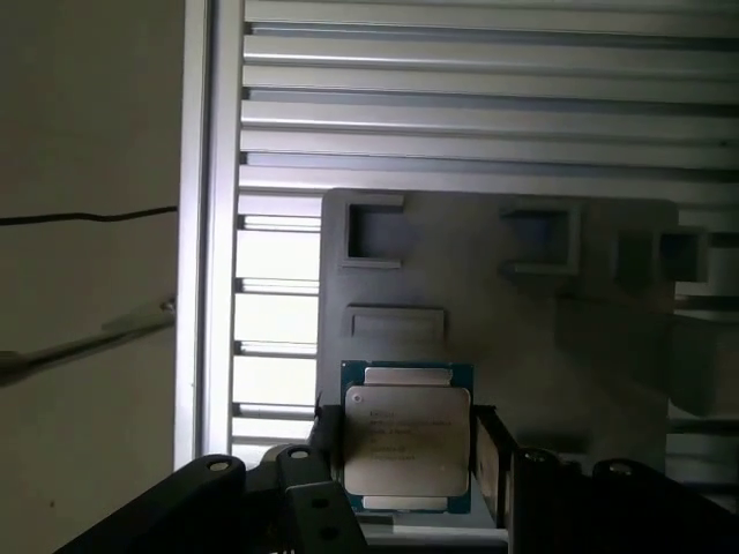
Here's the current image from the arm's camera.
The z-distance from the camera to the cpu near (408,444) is 15.4 cm.
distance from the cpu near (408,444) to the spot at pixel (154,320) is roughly 110.4 cm
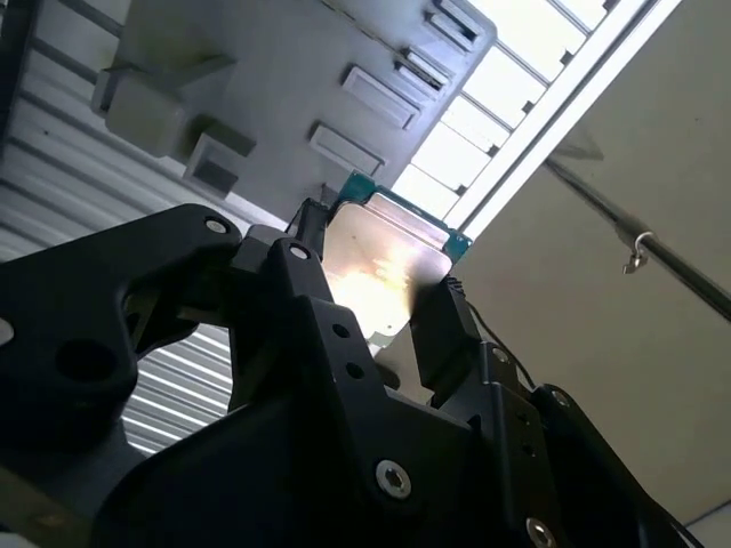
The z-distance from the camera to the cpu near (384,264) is 14.4 cm.
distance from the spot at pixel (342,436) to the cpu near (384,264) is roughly 8.4 cm
